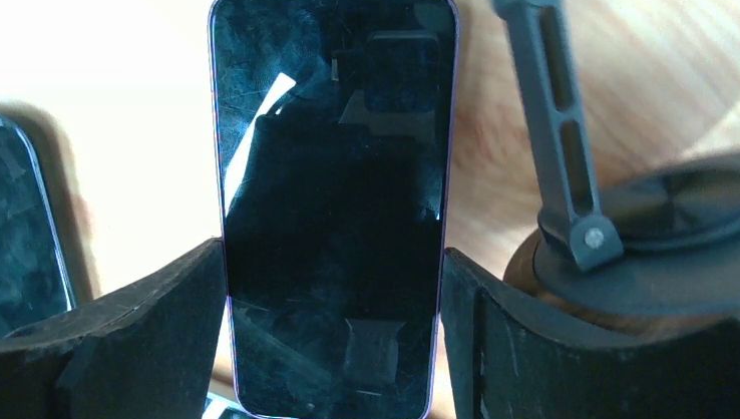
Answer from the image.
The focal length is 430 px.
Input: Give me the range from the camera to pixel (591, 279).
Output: About 4.1 in.
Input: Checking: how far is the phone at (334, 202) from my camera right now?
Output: Somewhere near 5.2 in.
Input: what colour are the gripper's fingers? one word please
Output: black
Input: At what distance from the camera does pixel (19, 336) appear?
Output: It's about 2.7 in away.
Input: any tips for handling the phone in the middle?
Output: grip the sides gently, don't scratch the glass
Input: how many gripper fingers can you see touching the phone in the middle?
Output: two fingers
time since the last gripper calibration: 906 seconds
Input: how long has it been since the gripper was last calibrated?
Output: it's been 906 seconds since the last calibration.
